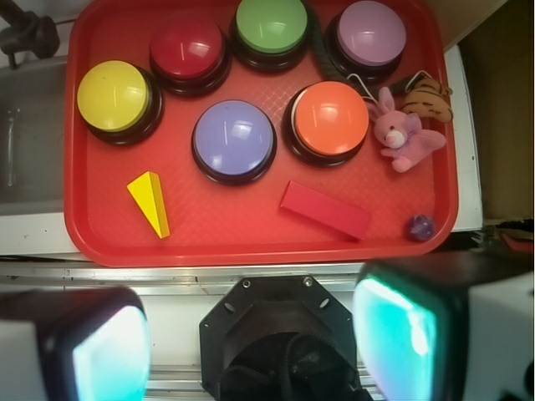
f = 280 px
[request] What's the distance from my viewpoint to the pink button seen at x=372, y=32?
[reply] 25.5 centimetres
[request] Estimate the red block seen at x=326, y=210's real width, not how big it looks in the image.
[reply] 2.7 centimetres
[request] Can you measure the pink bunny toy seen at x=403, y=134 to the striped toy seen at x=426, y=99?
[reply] 4.5 centimetres
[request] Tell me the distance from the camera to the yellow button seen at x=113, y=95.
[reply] 24.0 centimetres
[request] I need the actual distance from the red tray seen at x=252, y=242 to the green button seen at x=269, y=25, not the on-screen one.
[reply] 20.8 centimetres
